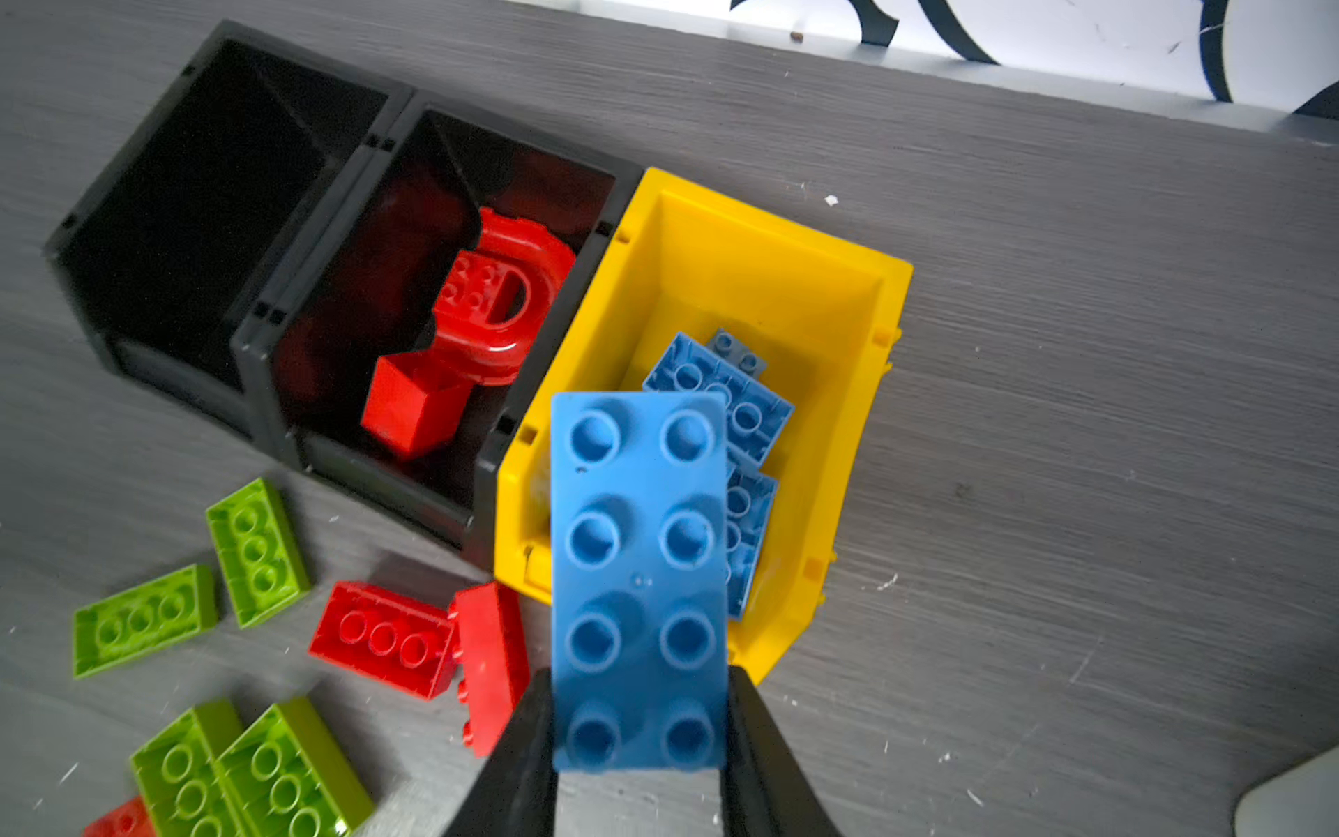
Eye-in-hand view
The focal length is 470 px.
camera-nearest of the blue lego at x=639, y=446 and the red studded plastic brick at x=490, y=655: the blue lego
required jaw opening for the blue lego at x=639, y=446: 3 cm
